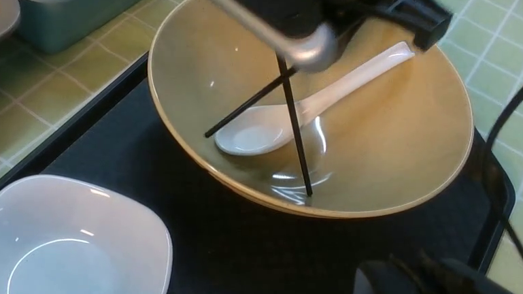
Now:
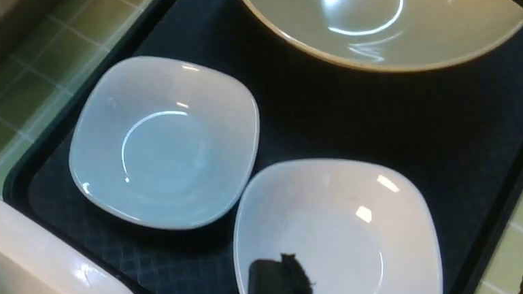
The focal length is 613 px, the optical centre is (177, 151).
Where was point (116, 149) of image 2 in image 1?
[2, 278]
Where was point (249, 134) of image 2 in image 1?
[160, 271]
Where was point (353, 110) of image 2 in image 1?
[274, 257]
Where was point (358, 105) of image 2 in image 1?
[279, 251]
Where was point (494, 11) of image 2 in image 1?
[421, 168]
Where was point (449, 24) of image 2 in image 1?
[372, 176]
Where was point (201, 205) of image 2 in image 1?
out of view
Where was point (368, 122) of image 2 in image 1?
[290, 271]
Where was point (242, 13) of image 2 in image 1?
[163, 144]
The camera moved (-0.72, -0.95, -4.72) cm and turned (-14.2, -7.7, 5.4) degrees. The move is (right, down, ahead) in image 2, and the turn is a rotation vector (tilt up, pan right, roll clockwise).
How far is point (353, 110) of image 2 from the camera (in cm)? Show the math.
In image 1: (274, 257)
Lens distortion: small
Without the rotation = (274, 257) rotated by (14.2, 7.7, -5.4) degrees = (362, 91)
Parallax in y = 91 - 110 = -19 px
Pixels from centre = 91 - 151 = -60 px
Depth = (focal length * move down - pixels from centre * move ahead) / parallax = (613 * (-0.95) - (-60) * (-4.72)) / (-19) = (-582.35 - 283.2) / (-19) = -865.55 / (-19) = 45.6 cm
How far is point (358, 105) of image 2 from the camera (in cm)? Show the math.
In image 1: (279, 251)
Lens distortion: small
Without the rotation = (279, 251) rotated by (14.2, 7.7, -5.4) degrees = (367, 85)
Parallax in y = 85 - 105 = -20 px
Pixels from centre = 85 - 151 = -66 px
Depth = (focal length * move down - pixels from centre * move ahead) / parallax = (613 * (-0.95) - (-66) * (-4.72)) / (-20) = (-582.35 - 311.52) / (-20) = -893.87 / (-20) = 44.7 cm
